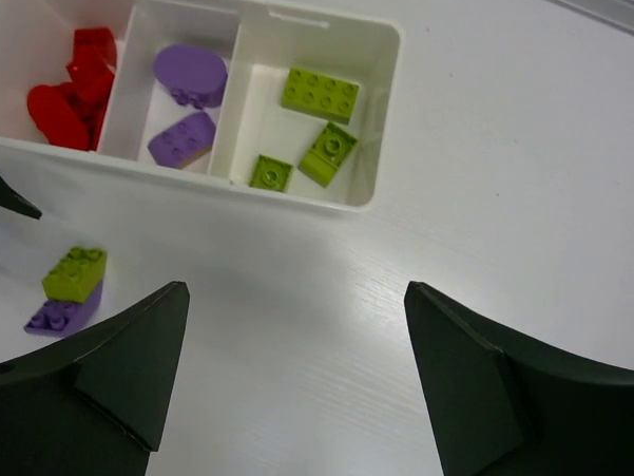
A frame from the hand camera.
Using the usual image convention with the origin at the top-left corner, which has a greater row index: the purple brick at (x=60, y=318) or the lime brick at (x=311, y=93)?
the purple brick

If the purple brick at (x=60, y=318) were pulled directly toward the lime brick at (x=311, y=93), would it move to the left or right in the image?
right

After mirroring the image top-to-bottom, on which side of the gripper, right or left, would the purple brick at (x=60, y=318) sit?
left

